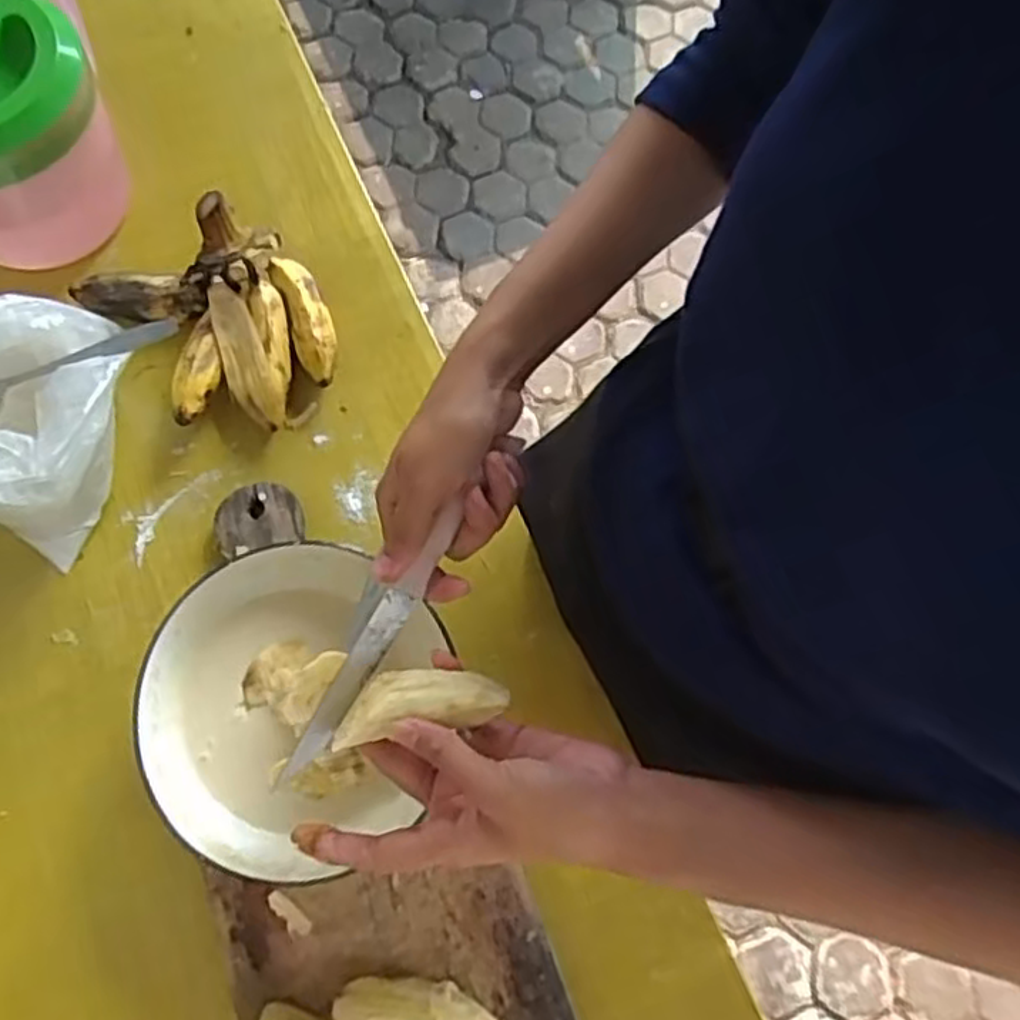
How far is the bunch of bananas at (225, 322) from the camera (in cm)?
60.4
